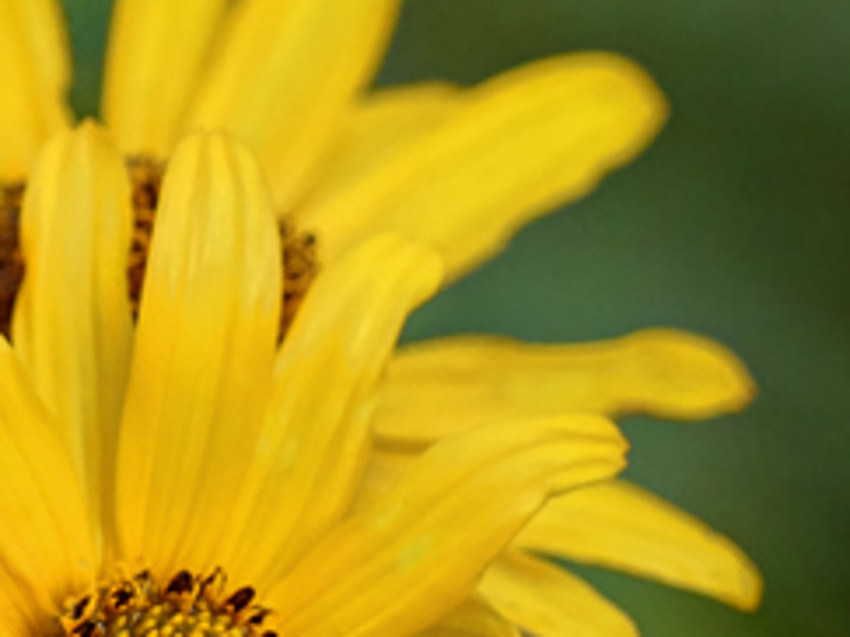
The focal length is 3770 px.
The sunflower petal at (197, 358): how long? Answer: approximately 23 mm
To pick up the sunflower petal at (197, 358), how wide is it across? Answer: approximately 7 mm
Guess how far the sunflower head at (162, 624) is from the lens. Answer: approximately 200 mm
